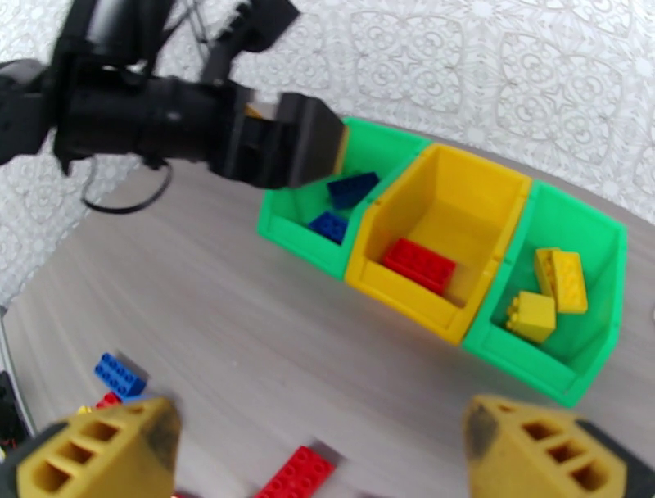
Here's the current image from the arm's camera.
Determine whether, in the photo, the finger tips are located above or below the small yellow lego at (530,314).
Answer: Below.
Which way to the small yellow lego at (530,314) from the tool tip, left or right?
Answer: Right.
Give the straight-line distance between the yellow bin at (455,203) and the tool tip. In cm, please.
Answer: 34.2 centimeters.
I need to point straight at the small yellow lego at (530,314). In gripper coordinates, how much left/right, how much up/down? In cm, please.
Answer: 17.6 centimeters right, 7.7 centimeters down.
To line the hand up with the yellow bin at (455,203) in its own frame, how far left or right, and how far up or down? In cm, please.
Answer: 15.2 centimeters right, 3.7 centimeters down.
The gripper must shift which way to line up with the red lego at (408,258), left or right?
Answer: Right.
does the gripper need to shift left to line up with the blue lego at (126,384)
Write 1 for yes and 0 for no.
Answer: 1
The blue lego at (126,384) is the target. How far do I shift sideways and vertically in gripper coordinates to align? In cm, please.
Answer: 20.2 centimeters left, 16.3 centimeters down.
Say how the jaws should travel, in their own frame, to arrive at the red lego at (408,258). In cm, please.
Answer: 7.8 centimeters right, 6.7 centimeters down, 22.5 centimeters forward.
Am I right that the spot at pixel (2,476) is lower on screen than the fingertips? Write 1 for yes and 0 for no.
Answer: 1.
